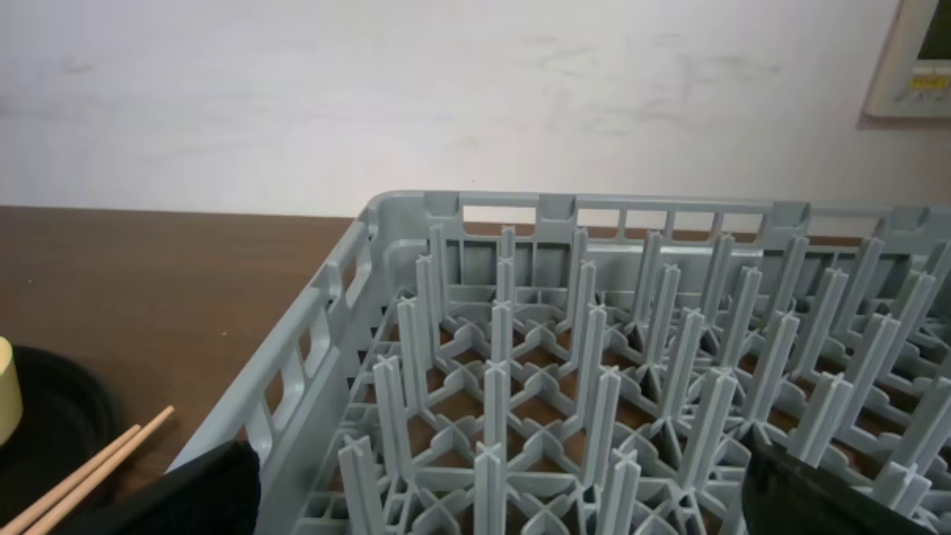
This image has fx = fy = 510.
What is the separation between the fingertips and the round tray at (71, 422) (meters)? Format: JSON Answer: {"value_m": 0.358}
